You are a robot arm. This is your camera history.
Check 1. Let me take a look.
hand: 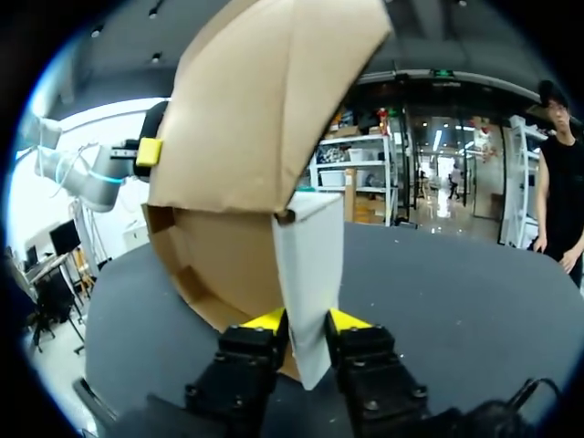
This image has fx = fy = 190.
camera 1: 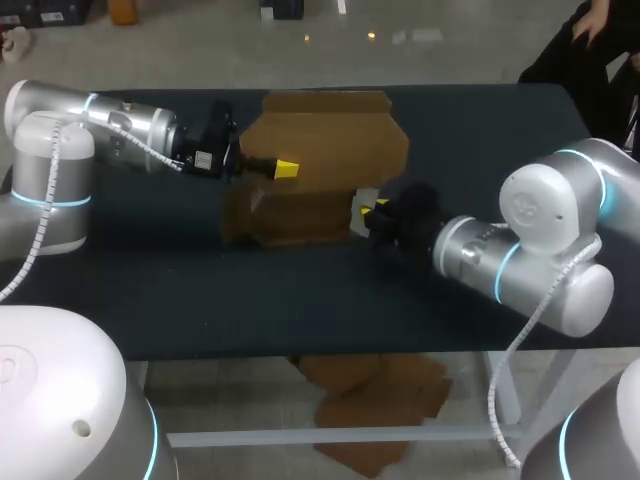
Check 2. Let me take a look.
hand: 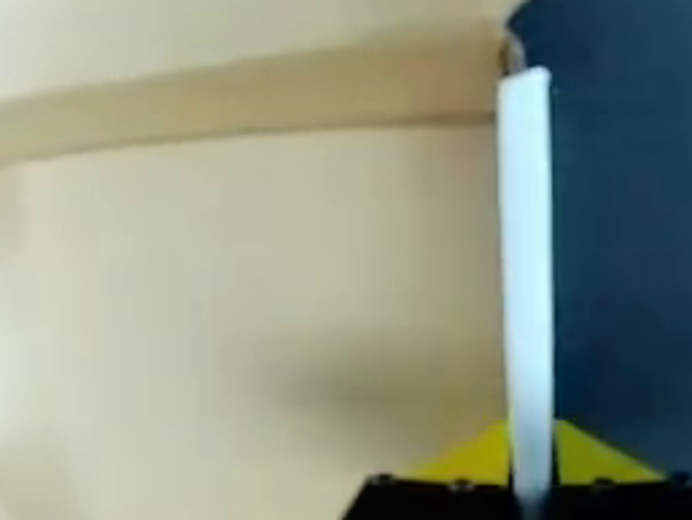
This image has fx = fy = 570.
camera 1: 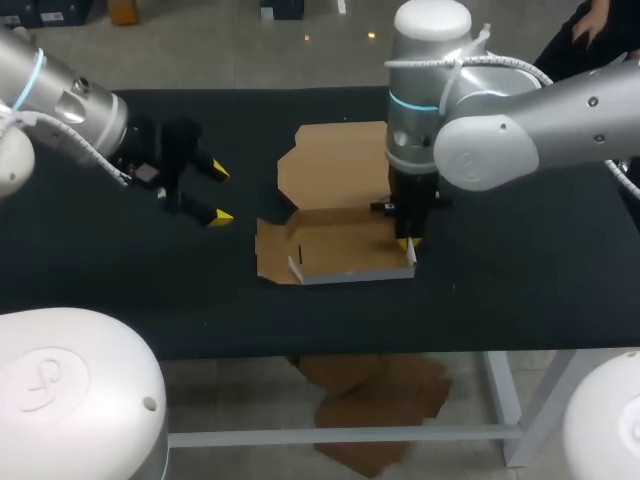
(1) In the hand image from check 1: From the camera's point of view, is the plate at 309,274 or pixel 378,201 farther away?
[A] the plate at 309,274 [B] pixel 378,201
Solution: B
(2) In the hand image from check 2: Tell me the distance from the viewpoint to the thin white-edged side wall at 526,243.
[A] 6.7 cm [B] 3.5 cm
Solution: A
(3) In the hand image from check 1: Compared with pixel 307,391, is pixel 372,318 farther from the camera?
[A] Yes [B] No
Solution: A
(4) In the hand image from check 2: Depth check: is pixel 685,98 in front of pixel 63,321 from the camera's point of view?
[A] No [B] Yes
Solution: B
